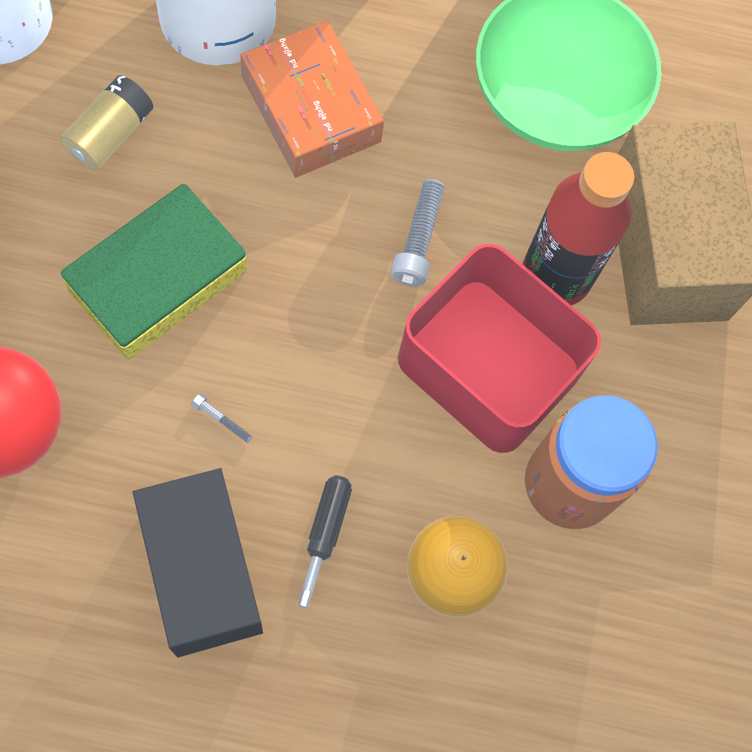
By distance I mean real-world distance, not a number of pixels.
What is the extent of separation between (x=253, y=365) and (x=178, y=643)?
20.2cm

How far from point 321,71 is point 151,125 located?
0.128 m

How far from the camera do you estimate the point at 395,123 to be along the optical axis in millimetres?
899

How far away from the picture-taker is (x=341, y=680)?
773 mm

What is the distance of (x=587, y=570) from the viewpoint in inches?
31.70

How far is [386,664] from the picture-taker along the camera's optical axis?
778 millimetres

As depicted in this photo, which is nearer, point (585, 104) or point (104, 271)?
point (104, 271)

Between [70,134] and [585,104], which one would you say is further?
[585,104]

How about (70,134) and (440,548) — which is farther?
(70,134)

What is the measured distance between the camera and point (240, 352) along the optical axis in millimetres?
836

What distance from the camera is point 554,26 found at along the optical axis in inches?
36.15

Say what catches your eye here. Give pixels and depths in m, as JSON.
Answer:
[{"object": "bin", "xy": [496, 347], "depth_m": 0.846}, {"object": "battery", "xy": [107, 122], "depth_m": 0.849}]

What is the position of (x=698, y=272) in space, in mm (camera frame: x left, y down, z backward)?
(-209, -67, -799)

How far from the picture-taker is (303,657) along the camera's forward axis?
77.6 cm

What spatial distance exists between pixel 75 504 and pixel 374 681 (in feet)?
0.730

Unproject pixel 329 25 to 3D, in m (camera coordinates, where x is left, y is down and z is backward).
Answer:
(0.034, -0.250, -0.884)

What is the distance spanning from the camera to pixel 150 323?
805 millimetres

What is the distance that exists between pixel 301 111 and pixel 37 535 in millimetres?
337
